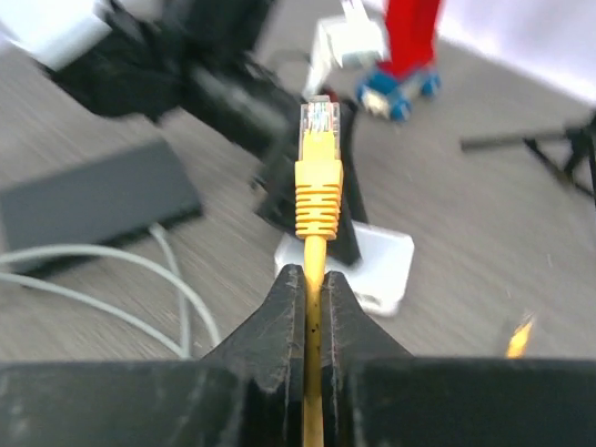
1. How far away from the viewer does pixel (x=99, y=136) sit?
Maybe 0.520 m.
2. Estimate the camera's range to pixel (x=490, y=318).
The camera is 0.380 m from pixel (x=490, y=318).
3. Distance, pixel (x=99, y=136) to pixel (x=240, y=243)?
Estimated: 0.213 m.
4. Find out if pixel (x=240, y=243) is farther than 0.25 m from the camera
Yes
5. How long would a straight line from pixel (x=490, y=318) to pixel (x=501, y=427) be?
Best guess: 0.383 m.
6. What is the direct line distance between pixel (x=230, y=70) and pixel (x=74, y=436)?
Best guess: 0.349 m.
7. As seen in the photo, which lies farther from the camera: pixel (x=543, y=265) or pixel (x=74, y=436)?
Pixel (x=543, y=265) is further away.
